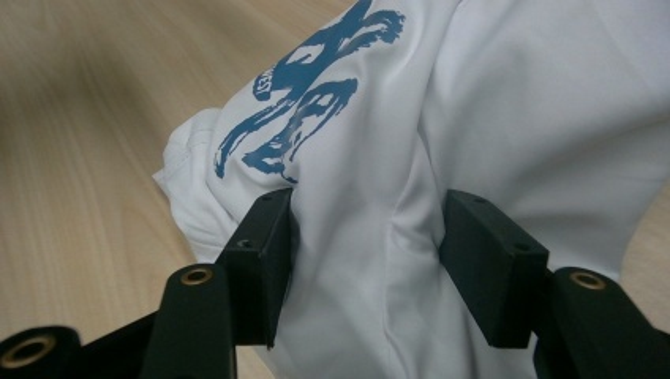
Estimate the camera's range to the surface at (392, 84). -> The distance from the camera to the surface at (392, 84) is 8.1 centimetres.
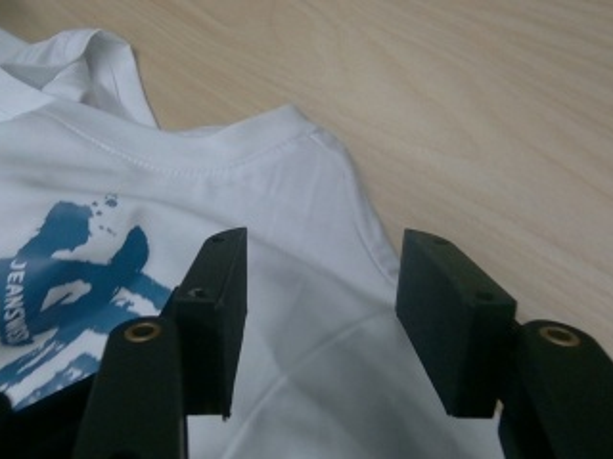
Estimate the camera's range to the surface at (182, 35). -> The distance from the camera to the surface at (182, 35) is 20.0 centimetres.
